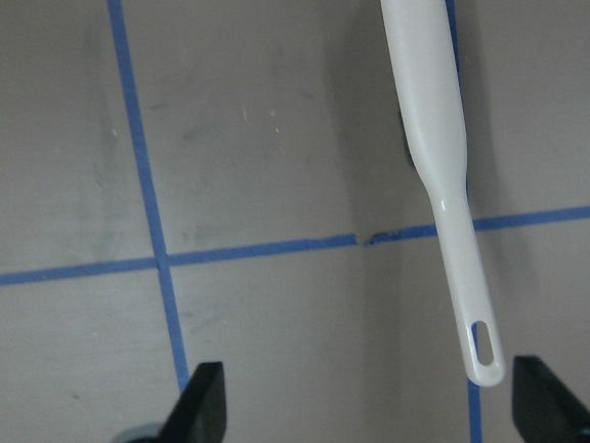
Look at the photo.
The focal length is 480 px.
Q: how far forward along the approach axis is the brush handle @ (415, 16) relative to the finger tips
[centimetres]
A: 15.2 centimetres.
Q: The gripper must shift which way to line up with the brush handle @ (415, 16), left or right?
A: Right.
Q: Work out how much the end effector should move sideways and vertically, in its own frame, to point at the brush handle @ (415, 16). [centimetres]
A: Right 4.0 centimetres / up 15.6 centimetres.
